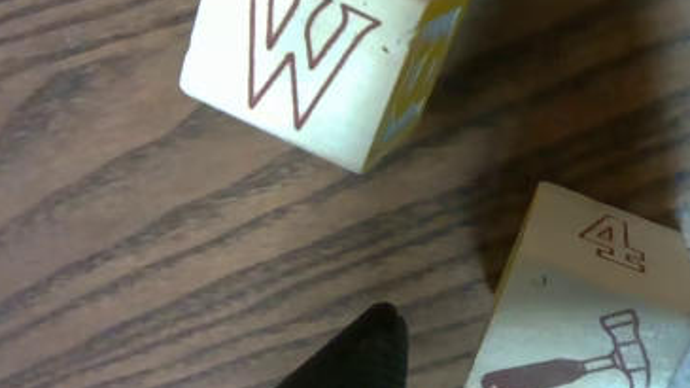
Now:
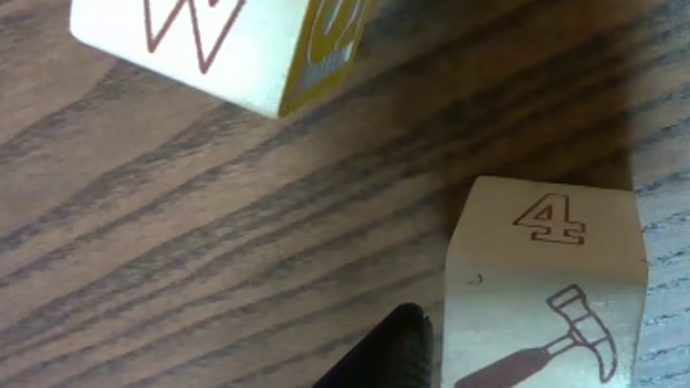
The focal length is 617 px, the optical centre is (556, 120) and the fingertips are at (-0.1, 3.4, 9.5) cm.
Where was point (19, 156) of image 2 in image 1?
[102, 186]
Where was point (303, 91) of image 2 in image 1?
[380, 146]
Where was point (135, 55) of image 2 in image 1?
[236, 110]
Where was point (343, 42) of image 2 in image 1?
[417, 99]
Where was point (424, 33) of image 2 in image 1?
[492, 91]
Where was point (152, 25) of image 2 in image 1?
[254, 84]
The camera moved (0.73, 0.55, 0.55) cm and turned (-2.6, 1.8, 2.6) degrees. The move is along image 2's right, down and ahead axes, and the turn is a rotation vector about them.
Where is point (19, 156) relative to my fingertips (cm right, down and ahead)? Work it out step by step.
In image 1: (102, 186)
Lens distortion: small
With the camera's turn undone = (102, 186) rotated by (2.6, -1.8, -2.6) degrees = (77, 180)
Parallax in x = 77 - 19 = 58 px
Pixels from centre = 77 - 556 = -479 px
Depth = (focal length * move right - pixels from centre * move ahead) / parallax = (617 * 0.73 - (-479) * 0.55) / 58 = (450.41 - (-263.45)) / 58 = 713.86 / 58 = 12.3 cm
Right of the camera ≈ -10.9 cm
Down from the camera ≈ 0.7 cm
Offset = (right, down, depth) - fingertips = (-10.9, 0.7, 12.3) - (-0.1, 3.4, 9.5) = (-10.8, -2.7, 2.8) cm
If I closed now, would that point be between the fingertips? no
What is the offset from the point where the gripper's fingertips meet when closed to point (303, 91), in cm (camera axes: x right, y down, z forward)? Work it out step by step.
In image 1: (380, 146)
Lens distortion: small
With the camera's turn undone = (380, 146) rotated by (2.6, -1.8, -2.6) degrees = (360, 127)
Parallax in x = 360 - 303 = 57 px
Pixels from centre = 360 - 556 = -196 px
Depth = (focal length * move right - pixels from centre * move ahead) / parallax = (617 * 0.73 - (-196) * 0.55) / 57 = (450.41 - (-107.8)) / 57 = 558.21 / 57 = 9.8 cm
Right of the camera = (x - centre x) * depth / focal length = (303 - 556) * 9.8 / 617 = -4.0 cm
Down from the camera = (y - centre y) * depth / focal length = (91 - 120) * 9.8 / 617 = -0.5 cm
Offset = (right, down, depth) - fingertips = (-4.0, -0.5, 9.8) - (-0.1, 3.4, 9.5) = (-3.9, -3.9, 0.3) cm
If I closed now, would that point be between the fingertips? no
